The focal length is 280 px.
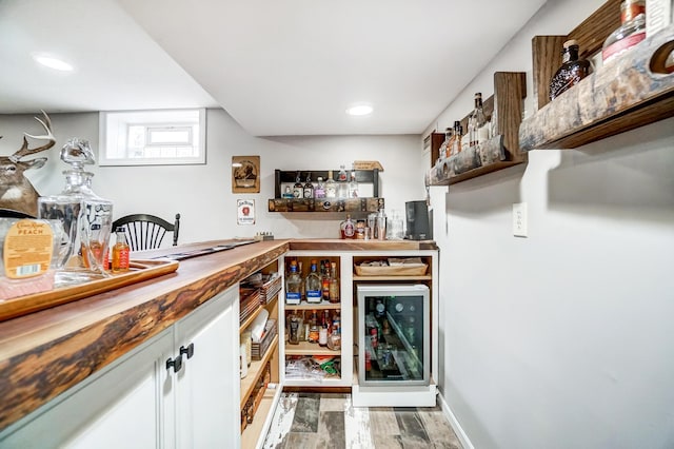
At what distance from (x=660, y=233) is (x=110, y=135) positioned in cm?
365

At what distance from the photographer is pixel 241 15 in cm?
104

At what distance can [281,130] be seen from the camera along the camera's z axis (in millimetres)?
2426

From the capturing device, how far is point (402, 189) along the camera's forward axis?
2594 millimetres

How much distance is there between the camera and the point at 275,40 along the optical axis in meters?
1.19

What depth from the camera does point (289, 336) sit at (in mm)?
2186

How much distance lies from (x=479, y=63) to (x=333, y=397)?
2276 mm

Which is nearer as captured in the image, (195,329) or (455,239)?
(195,329)

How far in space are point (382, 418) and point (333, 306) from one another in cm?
78

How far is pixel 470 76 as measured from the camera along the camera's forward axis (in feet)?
4.91

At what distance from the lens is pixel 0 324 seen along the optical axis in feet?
1.28

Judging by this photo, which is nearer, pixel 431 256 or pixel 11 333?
pixel 11 333

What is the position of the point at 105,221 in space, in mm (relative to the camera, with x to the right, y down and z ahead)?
(-611, -7, 730)

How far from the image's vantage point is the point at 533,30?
1052 mm

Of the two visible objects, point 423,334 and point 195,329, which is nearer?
point 195,329

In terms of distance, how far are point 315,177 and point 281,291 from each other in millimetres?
1127

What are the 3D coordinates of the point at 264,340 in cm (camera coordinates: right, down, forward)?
(-43, 69, 163)

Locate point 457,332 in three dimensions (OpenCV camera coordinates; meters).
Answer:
(0.74, 0.67, 1.70)

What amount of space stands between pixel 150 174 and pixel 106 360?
275 centimetres

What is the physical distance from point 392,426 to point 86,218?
1912 mm

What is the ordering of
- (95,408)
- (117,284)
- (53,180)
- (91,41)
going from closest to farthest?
(95,408) < (117,284) < (91,41) < (53,180)

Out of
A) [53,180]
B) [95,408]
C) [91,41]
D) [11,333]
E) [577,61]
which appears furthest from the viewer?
[53,180]

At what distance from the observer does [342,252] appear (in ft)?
6.60
